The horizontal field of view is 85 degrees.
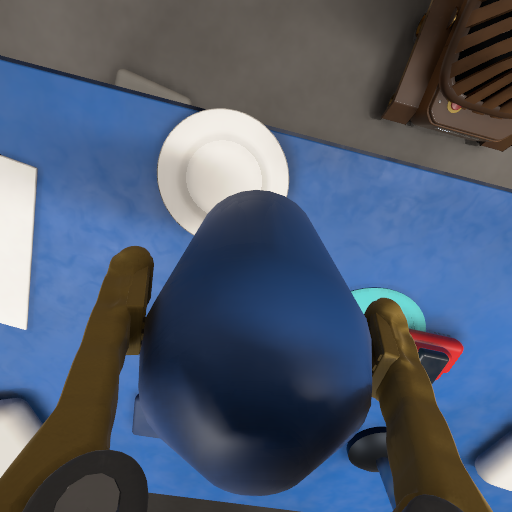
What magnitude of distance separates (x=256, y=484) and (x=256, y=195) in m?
0.141

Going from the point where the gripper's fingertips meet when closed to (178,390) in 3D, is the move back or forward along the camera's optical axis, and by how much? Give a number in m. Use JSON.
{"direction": "back", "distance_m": 0.057}

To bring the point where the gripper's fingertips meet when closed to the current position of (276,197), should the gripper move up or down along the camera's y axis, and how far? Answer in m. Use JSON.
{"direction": "up", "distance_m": 0.058}

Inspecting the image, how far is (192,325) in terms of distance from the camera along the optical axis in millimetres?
78

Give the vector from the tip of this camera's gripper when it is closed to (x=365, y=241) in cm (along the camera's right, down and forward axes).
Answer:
(14.6, -4.0, 24.3)

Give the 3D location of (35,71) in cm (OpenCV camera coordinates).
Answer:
(-23.5, -19.6, 29.6)

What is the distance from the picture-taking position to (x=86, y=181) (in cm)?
34.3

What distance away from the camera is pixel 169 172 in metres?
0.326

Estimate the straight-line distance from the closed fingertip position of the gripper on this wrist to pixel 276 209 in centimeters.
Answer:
4.8

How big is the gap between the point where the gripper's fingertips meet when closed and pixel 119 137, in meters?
0.294

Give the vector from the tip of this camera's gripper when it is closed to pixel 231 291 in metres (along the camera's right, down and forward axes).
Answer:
(-0.009, -0.010, -0.053)

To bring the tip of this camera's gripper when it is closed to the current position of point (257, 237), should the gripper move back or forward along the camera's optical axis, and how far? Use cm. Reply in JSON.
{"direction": "back", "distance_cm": 2.7}

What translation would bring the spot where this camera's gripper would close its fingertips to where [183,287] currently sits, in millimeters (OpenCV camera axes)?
(-26, -10, -44)

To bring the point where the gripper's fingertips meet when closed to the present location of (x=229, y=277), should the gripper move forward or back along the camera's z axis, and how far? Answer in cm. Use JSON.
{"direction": "back", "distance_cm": 4.9}

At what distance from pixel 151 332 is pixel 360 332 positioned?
0.222 feet

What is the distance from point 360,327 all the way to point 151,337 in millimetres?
68

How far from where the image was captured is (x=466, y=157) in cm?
107.2

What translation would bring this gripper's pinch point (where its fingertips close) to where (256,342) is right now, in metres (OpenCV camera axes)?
(-0.002, 0.003, -0.060)

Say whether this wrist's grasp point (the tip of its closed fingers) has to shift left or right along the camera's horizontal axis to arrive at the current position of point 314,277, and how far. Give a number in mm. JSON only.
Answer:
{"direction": "right", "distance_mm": 17}

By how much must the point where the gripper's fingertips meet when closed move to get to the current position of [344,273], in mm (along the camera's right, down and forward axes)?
(124, 5, 263)
